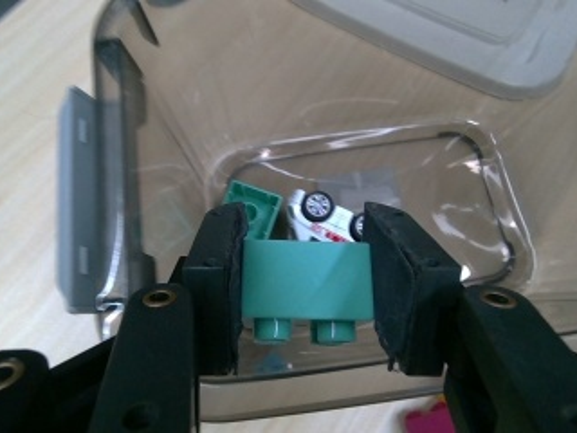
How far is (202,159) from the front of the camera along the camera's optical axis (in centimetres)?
26.4

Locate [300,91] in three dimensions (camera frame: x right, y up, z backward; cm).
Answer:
(0.8, 9.1, -28.4)

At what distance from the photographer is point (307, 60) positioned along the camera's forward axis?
0.958ft

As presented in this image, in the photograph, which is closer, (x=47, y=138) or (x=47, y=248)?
(x=47, y=248)

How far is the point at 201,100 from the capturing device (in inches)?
11.02

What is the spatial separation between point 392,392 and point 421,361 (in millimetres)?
33

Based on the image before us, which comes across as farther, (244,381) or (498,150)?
(498,150)

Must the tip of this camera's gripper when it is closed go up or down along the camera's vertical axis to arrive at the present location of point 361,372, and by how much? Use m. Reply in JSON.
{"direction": "down", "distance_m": 0.035}

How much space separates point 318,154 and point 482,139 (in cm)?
11.4

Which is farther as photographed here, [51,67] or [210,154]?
[51,67]

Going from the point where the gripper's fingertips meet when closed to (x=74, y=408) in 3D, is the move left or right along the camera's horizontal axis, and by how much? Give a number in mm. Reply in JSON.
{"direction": "left", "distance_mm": 39}

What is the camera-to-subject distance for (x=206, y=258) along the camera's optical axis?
0.258 ft

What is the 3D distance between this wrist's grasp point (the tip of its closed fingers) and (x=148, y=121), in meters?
0.09

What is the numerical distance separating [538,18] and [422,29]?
0.09 meters

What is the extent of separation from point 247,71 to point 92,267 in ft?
0.66

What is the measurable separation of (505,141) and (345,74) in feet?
0.40

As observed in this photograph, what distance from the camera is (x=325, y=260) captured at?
9.6 centimetres

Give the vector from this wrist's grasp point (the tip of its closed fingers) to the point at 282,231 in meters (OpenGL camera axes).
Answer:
(-0.008, -0.002, -0.119)

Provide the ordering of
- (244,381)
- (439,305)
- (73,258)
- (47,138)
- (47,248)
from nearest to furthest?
(439,305)
(244,381)
(73,258)
(47,248)
(47,138)

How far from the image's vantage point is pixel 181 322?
65 millimetres

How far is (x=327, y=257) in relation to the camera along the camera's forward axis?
0.10 meters

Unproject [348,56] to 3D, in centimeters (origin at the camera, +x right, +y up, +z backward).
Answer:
(4.5, 11.9, -29.3)

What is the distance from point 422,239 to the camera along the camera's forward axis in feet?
0.28

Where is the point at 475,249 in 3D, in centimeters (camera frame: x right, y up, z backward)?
(11.8, -2.1, -25.3)

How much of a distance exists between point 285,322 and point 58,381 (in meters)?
0.05

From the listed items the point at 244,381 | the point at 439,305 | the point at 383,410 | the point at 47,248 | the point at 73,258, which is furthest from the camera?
the point at 47,248

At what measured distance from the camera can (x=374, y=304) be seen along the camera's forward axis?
94mm
